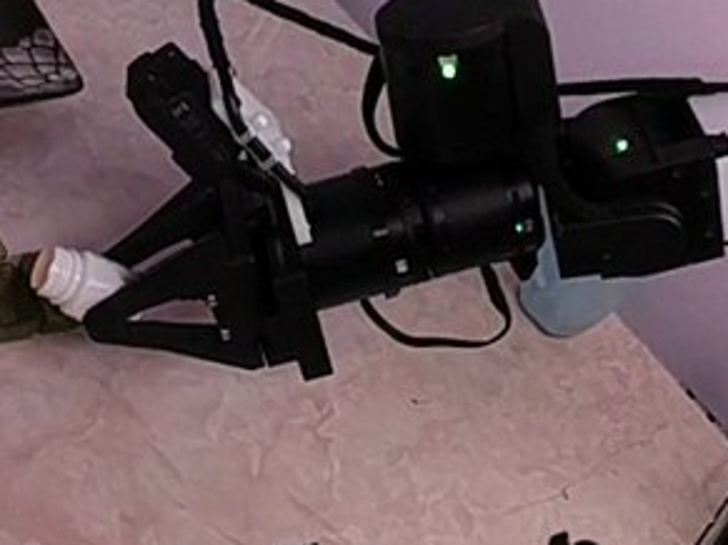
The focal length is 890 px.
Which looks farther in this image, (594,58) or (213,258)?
(594,58)

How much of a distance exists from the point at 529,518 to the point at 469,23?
0.326 metres

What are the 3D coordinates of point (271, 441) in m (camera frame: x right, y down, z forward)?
(-0.049, 0.090, 0.465)

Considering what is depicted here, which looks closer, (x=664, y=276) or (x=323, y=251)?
(x=323, y=251)

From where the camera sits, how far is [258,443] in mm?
460

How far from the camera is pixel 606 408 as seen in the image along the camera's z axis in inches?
26.03

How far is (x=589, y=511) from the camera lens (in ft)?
1.857

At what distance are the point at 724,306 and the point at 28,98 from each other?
63.2 cm

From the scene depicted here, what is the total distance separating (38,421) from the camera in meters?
0.391

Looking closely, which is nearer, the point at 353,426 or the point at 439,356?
the point at 353,426

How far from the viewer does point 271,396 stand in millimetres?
488

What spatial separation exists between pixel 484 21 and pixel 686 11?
0.524 meters

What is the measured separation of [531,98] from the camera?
0.346 m

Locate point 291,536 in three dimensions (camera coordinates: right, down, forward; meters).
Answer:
(-0.037, 0.132, 0.429)

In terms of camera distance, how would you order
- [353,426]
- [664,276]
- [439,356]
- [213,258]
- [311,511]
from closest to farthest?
[213,258] < [311,511] < [353,426] < [439,356] < [664,276]

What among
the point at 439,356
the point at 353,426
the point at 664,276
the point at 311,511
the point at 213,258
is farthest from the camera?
the point at 664,276

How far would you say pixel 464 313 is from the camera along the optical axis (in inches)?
25.40

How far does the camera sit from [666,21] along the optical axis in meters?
0.777

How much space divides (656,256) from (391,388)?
0.223 m

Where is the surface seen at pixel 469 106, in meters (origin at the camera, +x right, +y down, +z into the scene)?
(0.042, -0.066, 0.346)

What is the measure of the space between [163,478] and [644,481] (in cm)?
37.1

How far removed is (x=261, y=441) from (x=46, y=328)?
125 mm

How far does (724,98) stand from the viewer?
368 mm
